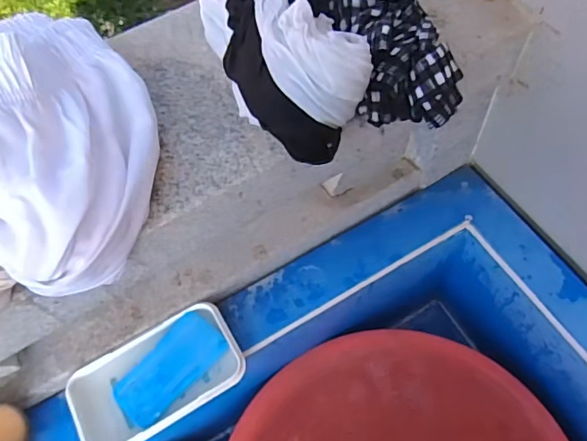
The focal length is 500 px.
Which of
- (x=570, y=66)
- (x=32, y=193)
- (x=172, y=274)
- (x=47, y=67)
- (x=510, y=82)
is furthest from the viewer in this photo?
(x=172, y=274)

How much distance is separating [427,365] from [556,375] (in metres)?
0.133

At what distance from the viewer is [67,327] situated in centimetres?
48.1

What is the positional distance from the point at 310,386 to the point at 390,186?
239 mm

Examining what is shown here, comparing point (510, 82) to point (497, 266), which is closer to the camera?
point (510, 82)

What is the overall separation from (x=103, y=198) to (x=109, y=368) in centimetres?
23.2

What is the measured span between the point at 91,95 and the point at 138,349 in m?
0.245

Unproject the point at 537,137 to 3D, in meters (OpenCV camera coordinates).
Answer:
(0.225, -0.076, 0.450)

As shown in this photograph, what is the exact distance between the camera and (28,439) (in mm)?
435

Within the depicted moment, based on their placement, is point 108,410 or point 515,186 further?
point 515,186

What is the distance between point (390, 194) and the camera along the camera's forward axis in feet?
1.752

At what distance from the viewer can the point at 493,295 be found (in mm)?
545

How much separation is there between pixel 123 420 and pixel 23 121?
28.0 cm

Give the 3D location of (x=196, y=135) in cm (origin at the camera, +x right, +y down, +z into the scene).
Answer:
(-7.0, -6.2, 37.1)

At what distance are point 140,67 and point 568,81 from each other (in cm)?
34.0

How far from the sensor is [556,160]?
17.41 inches

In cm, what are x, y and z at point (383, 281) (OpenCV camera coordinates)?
(9.5, 6.5, 52.1)

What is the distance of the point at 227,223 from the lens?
14.94 inches

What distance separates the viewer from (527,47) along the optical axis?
0.404 m

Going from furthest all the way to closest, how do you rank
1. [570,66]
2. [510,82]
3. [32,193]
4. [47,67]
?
[510,82]
[570,66]
[47,67]
[32,193]

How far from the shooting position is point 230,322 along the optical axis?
0.493 metres

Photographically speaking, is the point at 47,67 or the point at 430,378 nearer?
the point at 47,67

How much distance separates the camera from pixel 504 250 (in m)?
0.504
